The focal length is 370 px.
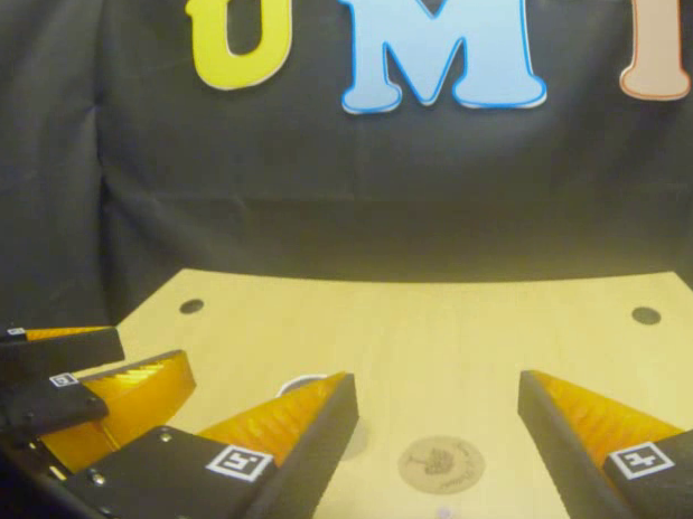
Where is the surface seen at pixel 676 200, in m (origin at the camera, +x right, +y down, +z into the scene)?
(0.543, -0.111, 0.426)

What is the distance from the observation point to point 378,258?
0.684 metres

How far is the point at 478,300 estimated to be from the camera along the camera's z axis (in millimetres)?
534

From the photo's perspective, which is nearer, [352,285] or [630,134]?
[630,134]

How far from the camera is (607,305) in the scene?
443 mm

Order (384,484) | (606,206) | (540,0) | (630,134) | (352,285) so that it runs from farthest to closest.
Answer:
(352,285) → (606,206) → (630,134) → (540,0) → (384,484)

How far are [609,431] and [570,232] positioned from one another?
0.553m

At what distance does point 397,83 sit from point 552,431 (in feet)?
1.789

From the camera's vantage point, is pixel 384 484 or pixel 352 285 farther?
pixel 352 285

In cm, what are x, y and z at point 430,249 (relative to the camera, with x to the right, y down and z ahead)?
(14.8, -2.0, 63.7)

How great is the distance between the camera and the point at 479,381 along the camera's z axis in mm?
382

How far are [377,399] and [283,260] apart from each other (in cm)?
45.6

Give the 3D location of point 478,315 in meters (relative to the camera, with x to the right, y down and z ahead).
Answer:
(0.188, 0.094, 0.501)

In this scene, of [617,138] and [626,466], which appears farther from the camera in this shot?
[617,138]

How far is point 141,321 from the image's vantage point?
638 mm

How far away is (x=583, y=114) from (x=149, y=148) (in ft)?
2.950

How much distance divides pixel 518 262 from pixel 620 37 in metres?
0.466

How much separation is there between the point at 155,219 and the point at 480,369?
2.726ft

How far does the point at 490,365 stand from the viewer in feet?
1.324

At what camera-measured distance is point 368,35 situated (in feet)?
1.526

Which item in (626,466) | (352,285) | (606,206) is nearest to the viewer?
(626,466)

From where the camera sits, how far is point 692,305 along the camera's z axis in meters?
0.371

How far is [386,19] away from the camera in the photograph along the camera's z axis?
0.440 meters
